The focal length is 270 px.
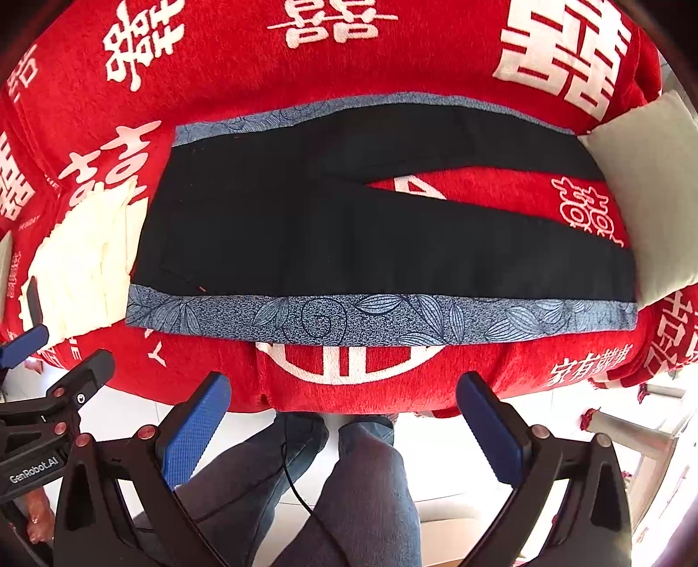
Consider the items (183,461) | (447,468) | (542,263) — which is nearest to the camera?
(183,461)

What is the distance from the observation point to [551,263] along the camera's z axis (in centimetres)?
25.0

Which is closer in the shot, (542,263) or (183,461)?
(183,461)

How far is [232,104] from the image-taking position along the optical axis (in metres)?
0.32

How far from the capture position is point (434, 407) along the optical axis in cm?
29.3

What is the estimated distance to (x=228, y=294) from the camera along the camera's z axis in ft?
0.91

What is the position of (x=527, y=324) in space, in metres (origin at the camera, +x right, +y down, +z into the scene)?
(0.211, 0.029, 0.248)

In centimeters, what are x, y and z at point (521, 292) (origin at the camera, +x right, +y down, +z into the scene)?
(20.1, -0.6, 25.0)

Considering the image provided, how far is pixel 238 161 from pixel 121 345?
0.32m

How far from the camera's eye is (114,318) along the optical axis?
286mm

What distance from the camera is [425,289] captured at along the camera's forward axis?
0.843 ft

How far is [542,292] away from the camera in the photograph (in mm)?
248

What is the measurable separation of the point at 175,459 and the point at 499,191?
1.238 feet

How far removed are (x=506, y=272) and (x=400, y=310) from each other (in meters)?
0.13

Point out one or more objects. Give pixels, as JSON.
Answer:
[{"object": "red blanket", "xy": [393, 57]}, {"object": "blue leaf-print band", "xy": [371, 321]}]

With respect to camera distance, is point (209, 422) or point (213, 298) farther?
point (213, 298)

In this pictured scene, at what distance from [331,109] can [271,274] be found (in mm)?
257

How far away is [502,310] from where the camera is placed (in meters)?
0.25
